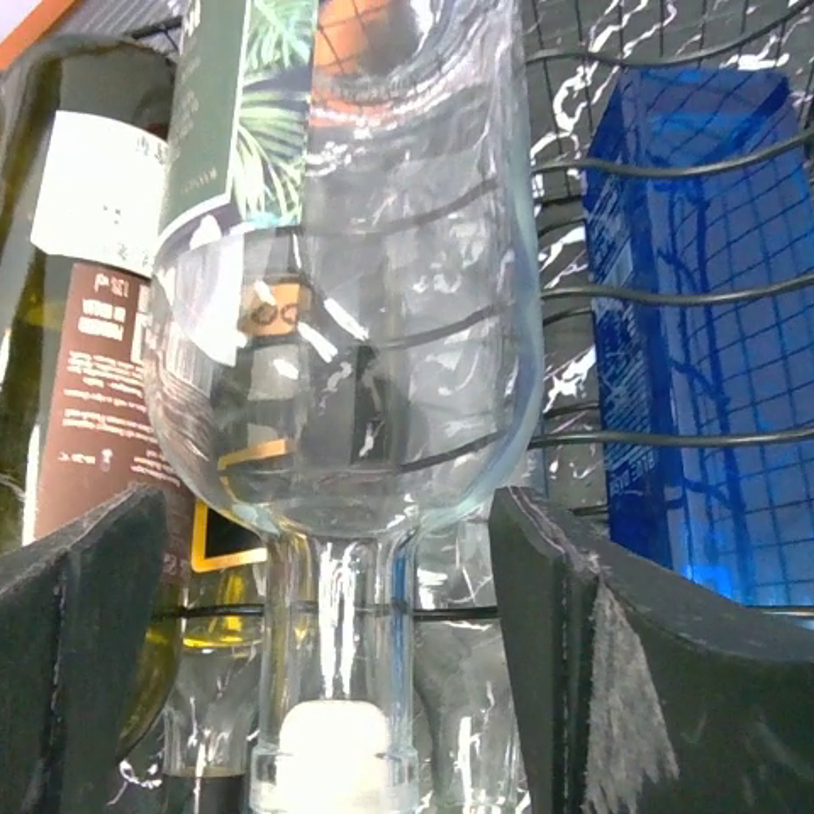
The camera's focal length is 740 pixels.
Straight-line range from the fingertips to the wine bottle at (x=34, y=445): 7.5 cm.
The lateral correction needed for the blue container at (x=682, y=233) is to the right.
Depth-wise, along the approach, the blue container lies in front of the fingers by 11.3 cm.
